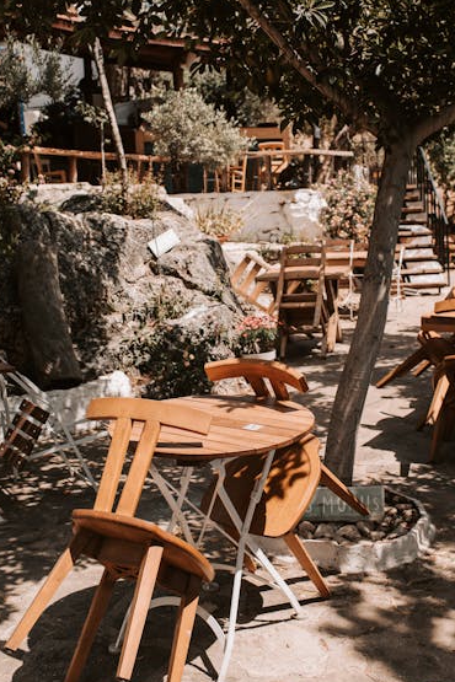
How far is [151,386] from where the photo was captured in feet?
27.5

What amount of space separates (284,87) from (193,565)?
382 cm

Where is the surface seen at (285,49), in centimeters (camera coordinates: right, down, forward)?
(32, -162, 458)

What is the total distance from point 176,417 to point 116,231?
6.85 m

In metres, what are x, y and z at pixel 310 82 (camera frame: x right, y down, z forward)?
(0.49, -1.53, 4.90)

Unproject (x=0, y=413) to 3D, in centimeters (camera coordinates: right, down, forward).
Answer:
(-179, 57, 659)

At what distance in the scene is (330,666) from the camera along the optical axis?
3.49 meters

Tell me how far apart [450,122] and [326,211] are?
12.4 m

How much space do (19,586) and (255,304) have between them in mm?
6917

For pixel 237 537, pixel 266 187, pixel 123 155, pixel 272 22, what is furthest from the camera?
pixel 266 187

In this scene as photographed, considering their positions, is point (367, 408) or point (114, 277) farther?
point (114, 277)

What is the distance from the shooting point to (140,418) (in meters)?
3.22

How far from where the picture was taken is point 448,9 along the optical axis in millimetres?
4820

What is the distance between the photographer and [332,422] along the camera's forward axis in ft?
16.3

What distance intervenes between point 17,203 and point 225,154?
31.9ft

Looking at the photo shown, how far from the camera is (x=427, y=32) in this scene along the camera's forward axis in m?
4.95

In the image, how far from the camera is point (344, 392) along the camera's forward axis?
16.2 feet

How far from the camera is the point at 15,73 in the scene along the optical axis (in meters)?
15.2

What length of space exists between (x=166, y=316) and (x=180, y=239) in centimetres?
157

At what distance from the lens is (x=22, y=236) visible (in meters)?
8.60

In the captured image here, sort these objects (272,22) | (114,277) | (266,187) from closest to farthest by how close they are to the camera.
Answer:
(272,22) < (114,277) < (266,187)

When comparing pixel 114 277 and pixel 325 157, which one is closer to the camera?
pixel 114 277
